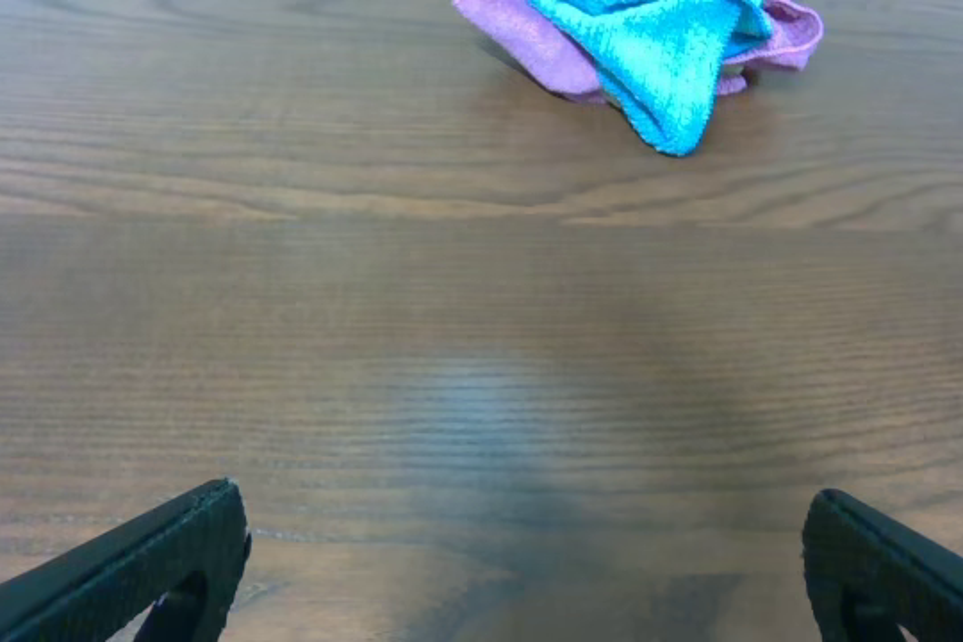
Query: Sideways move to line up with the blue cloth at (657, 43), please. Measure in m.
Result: 0.077 m to the right.
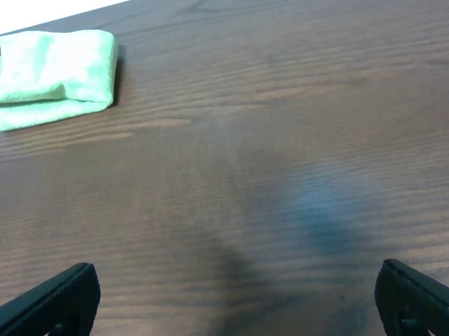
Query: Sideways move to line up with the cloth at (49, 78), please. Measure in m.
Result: 0.208 m to the left.
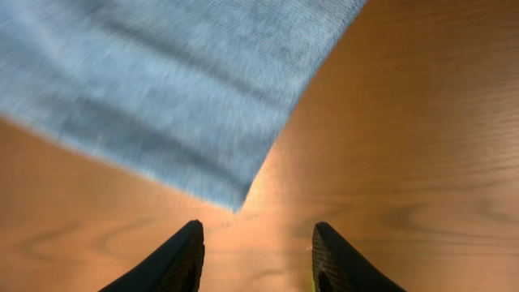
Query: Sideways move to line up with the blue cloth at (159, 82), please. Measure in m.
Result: 0.073 m to the left.
